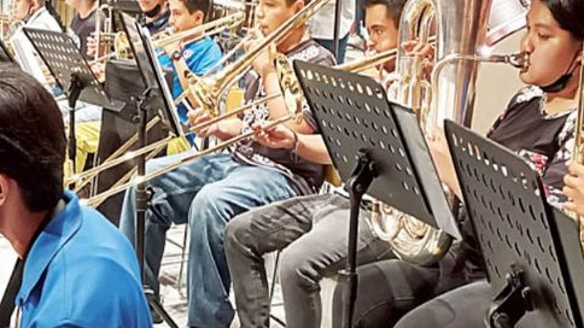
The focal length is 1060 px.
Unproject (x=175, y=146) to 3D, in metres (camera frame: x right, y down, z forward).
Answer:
(-0.50, -0.07, 4.55)

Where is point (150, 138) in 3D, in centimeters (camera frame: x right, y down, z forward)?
(-61, -11, 455)

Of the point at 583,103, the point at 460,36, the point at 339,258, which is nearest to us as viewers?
the point at 583,103

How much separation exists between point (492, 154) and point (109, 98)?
296 centimetres

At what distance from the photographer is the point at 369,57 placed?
133 inches

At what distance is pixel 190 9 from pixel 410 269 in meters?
2.41

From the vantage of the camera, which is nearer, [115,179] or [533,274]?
[533,274]

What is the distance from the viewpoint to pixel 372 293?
284 cm

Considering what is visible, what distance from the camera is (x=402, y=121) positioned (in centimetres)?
219

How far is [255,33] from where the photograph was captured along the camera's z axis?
432 centimetres

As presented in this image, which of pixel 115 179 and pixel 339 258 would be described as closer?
pixel 339 258

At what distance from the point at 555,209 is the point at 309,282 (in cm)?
185

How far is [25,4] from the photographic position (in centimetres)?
732

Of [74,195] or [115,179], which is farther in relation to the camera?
[115,179]

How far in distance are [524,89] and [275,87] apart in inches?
47.8

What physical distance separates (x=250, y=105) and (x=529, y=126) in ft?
3.51

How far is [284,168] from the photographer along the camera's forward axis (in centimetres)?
401

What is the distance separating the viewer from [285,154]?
400cm

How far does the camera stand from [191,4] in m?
4.93

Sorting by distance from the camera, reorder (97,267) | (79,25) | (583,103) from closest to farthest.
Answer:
(97,267) < (583,103) < (79,25)

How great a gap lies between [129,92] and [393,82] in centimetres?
155

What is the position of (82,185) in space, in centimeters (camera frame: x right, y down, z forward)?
(-79, 8, 403)

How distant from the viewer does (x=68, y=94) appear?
438 cm
